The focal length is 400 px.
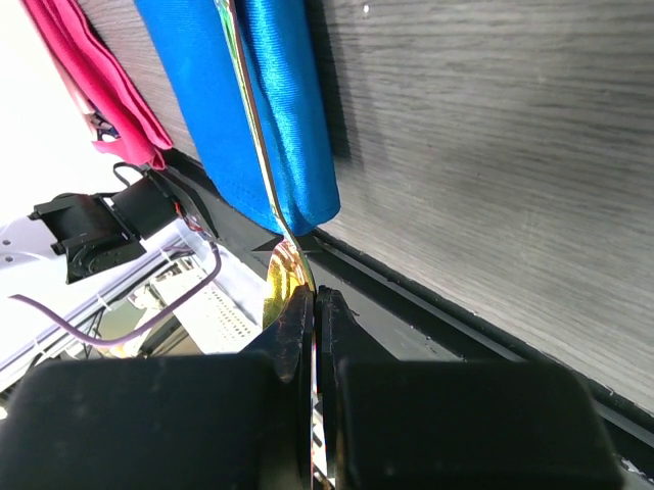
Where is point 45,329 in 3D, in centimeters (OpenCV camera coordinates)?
(-53.5, 16.0, 74.8)

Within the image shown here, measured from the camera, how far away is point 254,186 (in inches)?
5.98

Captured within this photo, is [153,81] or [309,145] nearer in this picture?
[309,145]

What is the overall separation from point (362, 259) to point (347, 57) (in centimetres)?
13.8

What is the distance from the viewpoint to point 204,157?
0.174 m

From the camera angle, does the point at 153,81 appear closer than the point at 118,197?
Yes

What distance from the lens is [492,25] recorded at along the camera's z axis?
0.076 m

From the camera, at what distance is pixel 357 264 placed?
9.54 inches

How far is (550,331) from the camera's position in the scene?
0.123 meters

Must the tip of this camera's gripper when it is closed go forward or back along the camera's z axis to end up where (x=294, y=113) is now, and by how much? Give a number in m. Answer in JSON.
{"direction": "back", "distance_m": 0.033}

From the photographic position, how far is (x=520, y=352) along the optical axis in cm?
16.0

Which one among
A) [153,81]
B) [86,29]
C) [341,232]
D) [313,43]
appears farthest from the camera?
[86,29]

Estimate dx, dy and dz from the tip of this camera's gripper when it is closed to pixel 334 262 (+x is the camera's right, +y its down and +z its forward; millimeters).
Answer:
(7, -6, 104)

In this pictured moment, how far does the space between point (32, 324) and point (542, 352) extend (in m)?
0.862

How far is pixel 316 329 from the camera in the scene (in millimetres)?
100

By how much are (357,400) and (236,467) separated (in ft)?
0.039

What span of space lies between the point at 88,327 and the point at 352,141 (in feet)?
2.748

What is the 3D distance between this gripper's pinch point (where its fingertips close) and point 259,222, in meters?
0.040

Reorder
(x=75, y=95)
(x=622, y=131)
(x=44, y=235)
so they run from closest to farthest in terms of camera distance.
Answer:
(x=622, y=131) < (x=75, y=95) < (x=44, y=235)

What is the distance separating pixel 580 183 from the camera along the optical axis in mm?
83

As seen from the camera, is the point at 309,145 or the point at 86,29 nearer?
the point at 309,145

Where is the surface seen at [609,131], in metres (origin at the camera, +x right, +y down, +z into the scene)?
(0.052, -0.021, 0.073)

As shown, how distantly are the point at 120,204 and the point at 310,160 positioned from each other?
39.4cm

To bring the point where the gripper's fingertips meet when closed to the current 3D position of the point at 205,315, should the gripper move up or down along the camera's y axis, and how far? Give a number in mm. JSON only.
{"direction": "down", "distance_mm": 137}

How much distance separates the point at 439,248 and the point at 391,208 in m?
0.022

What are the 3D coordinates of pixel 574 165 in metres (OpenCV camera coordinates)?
(0.051, -0.016, 0.082)

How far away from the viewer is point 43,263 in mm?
380
